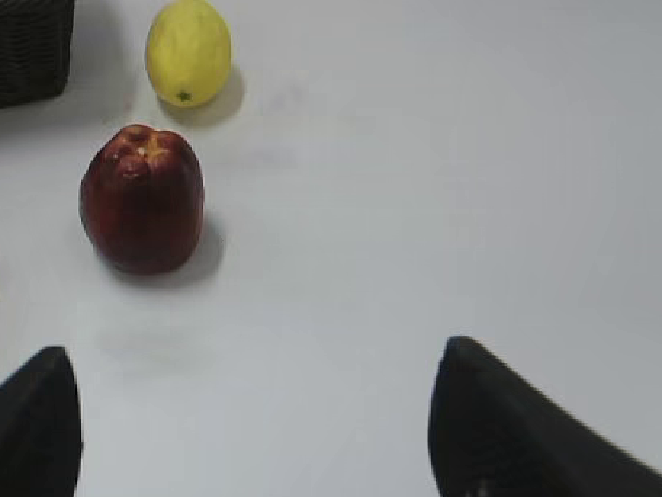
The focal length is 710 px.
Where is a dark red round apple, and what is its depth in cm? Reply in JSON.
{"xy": [141, 195], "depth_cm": 36.5}
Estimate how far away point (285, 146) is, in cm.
47.6
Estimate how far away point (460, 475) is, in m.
0.108
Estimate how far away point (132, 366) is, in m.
0.374
